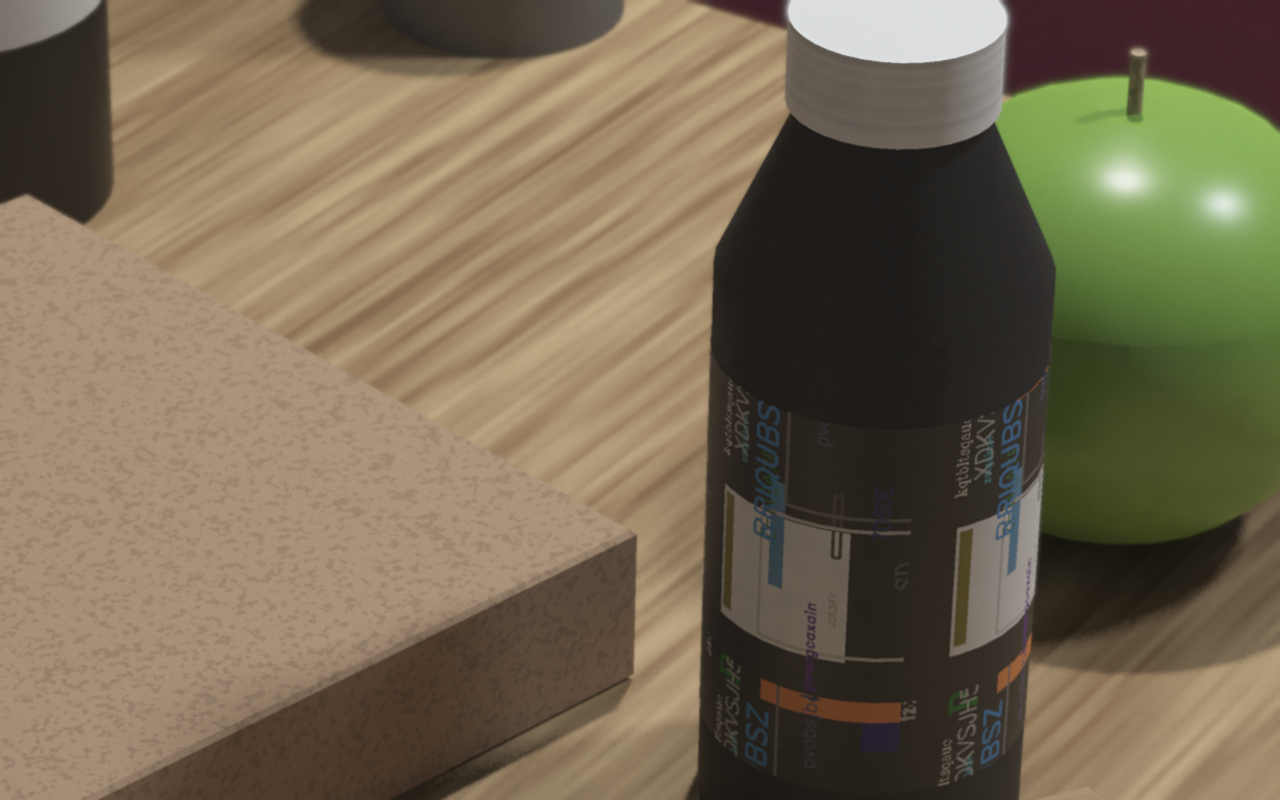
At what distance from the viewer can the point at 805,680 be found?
0.707 meters

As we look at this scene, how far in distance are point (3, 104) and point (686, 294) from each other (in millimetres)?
124

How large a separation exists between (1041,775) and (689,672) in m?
0.059

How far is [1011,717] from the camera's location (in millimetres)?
722

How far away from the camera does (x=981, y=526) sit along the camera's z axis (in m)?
0.697

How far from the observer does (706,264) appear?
0.883 meters

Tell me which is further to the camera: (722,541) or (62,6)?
(62,6)

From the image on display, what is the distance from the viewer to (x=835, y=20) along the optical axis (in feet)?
2.220

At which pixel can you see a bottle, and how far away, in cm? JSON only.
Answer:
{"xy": [876, 425], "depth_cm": 68.3}

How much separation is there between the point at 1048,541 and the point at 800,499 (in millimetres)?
120

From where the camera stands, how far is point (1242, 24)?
1.326 metres

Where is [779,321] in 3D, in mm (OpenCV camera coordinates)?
(19, -11, 682)

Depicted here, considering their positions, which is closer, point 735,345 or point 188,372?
point 735,345

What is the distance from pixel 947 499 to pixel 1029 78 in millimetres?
691

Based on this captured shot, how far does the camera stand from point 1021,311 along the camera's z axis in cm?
68.5

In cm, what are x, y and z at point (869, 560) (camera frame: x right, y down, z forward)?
(3.2, 2.2, 69.4)

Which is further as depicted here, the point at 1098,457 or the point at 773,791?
the point at 1098,457

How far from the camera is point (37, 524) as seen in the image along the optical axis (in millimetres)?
751
